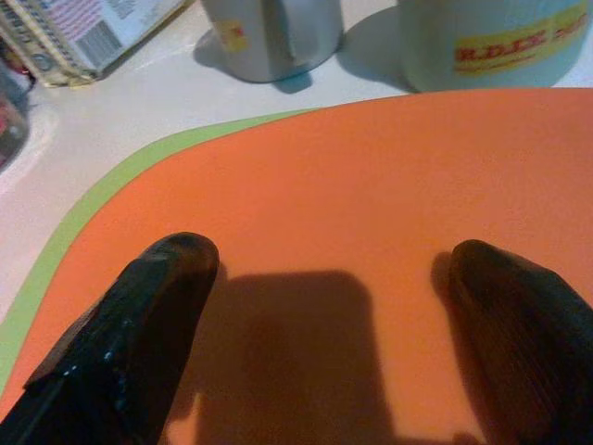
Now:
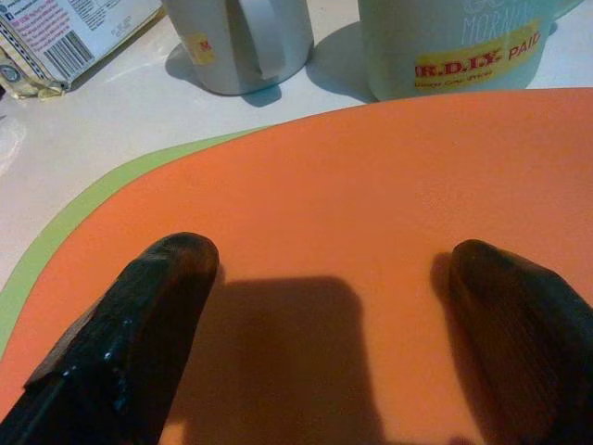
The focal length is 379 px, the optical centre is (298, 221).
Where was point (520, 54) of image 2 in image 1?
[565, 36]
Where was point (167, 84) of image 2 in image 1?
[195, 72]
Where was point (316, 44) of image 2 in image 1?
[347, 29]
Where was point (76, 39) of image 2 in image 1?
[107, 28]
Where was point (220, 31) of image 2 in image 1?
[253, 17]
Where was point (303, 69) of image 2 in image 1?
[334, 56]
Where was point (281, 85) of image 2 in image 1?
[312, 72]
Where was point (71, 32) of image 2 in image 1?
[102, 21]
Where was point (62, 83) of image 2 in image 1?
[92, 72]
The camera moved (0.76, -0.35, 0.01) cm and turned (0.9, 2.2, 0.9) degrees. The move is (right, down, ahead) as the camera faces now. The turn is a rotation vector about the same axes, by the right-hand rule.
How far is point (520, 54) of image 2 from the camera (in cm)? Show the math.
In image 1: (565, 36)
Lens distortion: small
Without the rotation = (565, 36) rotated by (-0.9, -2.2, -0.9) degrees = (539, 44)
Parallax in x = 539 - 520 = 19 px
Pixels from centre = 539 - 298 = 241 px
Depth = (focal length × move right - pixels from centre × move ahead) / parallax = (379 × 0.76 - 241 × 0.01) / 19 = (288.04 - 2.41) / 19 = 285.63 / 19 = 15.0 cm
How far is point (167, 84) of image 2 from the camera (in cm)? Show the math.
In image 1: (195, 72)
Lens distortion: small
Without the rotation = (195, 72) rotated by (-0.9, -2.2, -0.9) degrees = (178, 79)
Parallax in x = 178 - 167 = 11 px
Pixels from centre = 178 - 298 = -120 px
Depth = (focal length × move right - pixels from centre × move ahead) / parallax = (379 × 0.76 - (-120) × 0.01) / 11 = (288.04 - (-1.2)) / 11 = 289.24 / 11 = 26.3 cm
